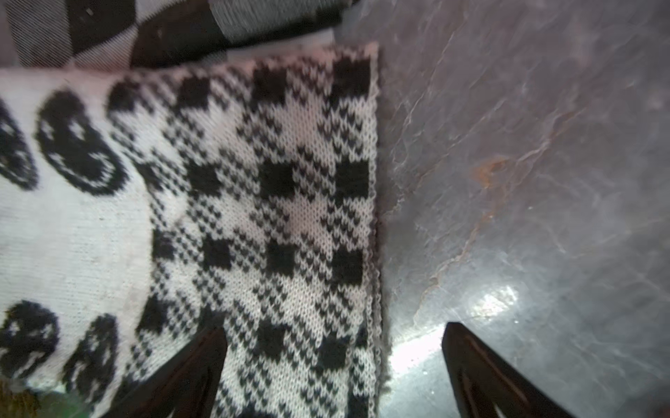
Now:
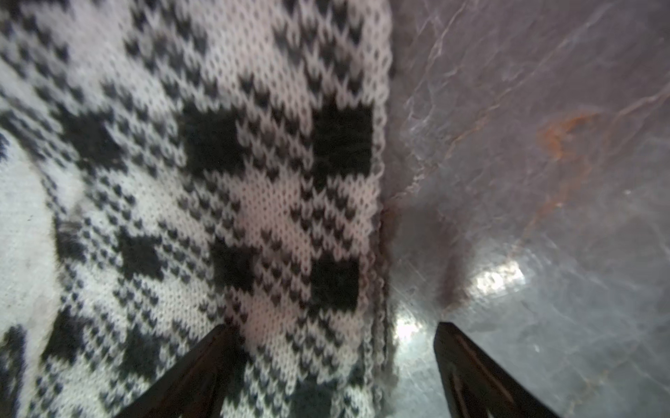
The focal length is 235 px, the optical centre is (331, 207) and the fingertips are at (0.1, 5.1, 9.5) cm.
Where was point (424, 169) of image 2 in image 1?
[404, 195]
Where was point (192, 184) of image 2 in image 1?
[260, 204]
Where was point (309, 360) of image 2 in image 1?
[331, 321]
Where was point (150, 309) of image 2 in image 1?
[219, 291]
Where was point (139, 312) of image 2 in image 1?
[210, 294]
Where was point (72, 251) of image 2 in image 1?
[165, 253]
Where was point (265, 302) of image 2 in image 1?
[300, 282]
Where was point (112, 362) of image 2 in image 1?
[188, 332]
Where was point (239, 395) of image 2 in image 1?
[280, 355]
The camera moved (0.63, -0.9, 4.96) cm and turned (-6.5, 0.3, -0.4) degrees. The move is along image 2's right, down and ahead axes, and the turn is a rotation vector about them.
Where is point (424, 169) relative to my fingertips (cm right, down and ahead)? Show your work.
Same point in image 1: (404, 195)
Lens distortion: small
Corrected for the turn = (404, 195) rotated by (6.5, -0.3, 0.4) degrees = (404, 169)
Disparity in x = 404 - 424 = -20 px
Pixels from centre = 404 - 331 = 73 px
Depth = (focal length * move right - pixels from centre * move ahead) / disparity = (235 * 0.63 - 73 * 4.96) / (-20) = (148.05 - 362.08) / (-20) = -214.03 / (-20) = 10.7 cm
Right of the camera = (x - centre x) * depth / focal length = (424 - 331) * 10.7 / 235 = 4.2 cm
Down from the camera = (y - centre y) * depth / focal length = (169 - 207) * 10.7 / 235 = -1.7 cm
Offset = (right, down, depth) - fingertips = (4.2, -1.7, 10.7) - (0.1, 5.1, 9.5) = (4.1, -6.8, 1.2) cm
Would closing now pinch that exact spot? no
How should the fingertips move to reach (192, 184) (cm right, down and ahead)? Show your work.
Same point in image 1: (260, 204)
Lens distortion: small
Corrected for the turn = (260, 204) rotated by (6.5, -0.3, 0.4) degrees = (258, 177)
Disparity in x = 258 - 192 = 66 px
Pixels from centre = 258 - 331 = -73 px
Depth = (focal length * move right - pixels from centre * move ahead) / disparity = (235 * 0.63 - (-73) * 4.96) / 66 = (148.05 - (-362.08)) / 66 = 510.13 / 66 = 7.7 cm
Right of the camera = (x - centre x) * depth / focal length = (192 - 331) * 7.7 / 235 = -4.6 cm
Down from the camera = (y - centre y) * depth / focal length = (184 - 207) * 7.7 / 235 = -0.8 cm
Offset = (right, down, depth) - fingertips = (-4.6, -0.8, 7.7) - (0.1, 5.1, 9.5) = (-4.7, -5.9, -1.8) cm
Would closing now pinch that exact spot? no
